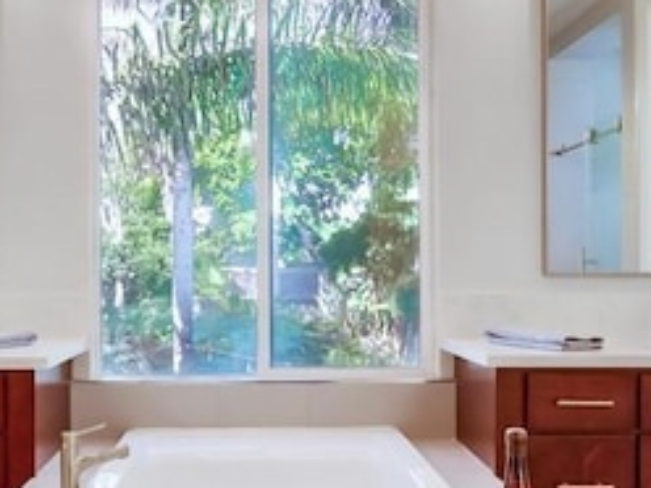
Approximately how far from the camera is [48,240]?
3053 millimetres

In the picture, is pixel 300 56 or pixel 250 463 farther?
pixel 300 56

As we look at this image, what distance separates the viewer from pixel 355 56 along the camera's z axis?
324 centimetres

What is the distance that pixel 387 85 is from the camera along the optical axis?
127 inches

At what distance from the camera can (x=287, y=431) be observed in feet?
9.58

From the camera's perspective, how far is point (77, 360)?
3033mm

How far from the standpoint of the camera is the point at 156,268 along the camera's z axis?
3.15 meters

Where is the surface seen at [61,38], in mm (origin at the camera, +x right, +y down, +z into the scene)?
(-845, -655, 3084)

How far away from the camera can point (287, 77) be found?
126 inches

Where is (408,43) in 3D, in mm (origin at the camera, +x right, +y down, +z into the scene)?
(260, -648, 3240)

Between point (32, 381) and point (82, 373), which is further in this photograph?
point (82, 373)

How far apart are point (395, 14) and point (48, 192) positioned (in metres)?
1.26

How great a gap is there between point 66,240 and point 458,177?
49.6 inches

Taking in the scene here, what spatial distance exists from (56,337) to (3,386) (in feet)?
1.83

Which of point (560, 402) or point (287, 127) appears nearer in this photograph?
point (560, 402)

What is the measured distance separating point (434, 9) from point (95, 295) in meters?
1.41

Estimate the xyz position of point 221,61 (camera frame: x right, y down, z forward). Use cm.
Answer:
(-34, -59, 319)

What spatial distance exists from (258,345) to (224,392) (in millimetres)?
196

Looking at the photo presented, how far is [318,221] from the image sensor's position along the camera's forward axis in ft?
10.5

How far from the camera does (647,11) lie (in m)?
3.21

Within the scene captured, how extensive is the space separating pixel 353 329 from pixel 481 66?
929 mm
